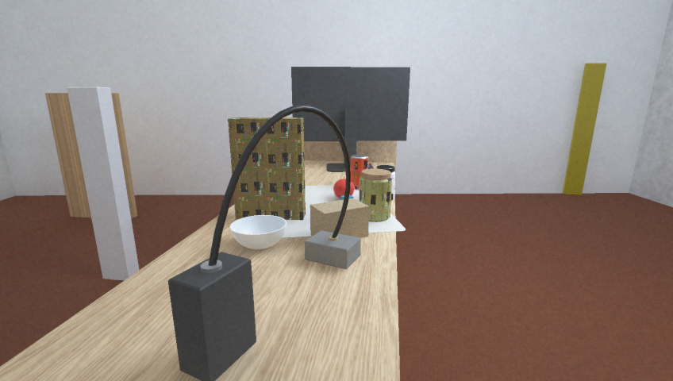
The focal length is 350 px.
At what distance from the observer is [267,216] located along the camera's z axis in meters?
0.871

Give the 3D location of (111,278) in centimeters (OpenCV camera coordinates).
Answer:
(-122.7, 47.8, 192.7)

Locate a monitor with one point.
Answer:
(353,104)

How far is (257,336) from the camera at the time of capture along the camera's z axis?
51.1 cm

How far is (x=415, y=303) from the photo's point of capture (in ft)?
5.634

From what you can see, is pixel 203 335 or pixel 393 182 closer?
pixel 203 335

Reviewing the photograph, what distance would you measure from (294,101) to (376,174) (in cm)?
80.4

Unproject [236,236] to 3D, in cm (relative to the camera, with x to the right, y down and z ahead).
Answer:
(-21.9, 10.1, 77.1)

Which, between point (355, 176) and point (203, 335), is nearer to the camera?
point (203, 335)

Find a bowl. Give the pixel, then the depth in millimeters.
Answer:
(258, 228), 867 millimeters

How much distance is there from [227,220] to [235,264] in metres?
0.567

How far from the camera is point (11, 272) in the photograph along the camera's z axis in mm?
2009

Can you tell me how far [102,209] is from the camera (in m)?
1.822

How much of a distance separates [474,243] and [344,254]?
1969 millimetres

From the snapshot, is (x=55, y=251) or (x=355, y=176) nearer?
(x=355, y=176)

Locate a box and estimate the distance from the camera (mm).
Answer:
(269, 168), 949 mm

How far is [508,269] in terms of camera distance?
205.5 centimetres

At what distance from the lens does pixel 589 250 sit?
7.579 feet

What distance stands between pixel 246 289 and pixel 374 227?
518mm

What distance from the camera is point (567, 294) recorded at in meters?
1.795
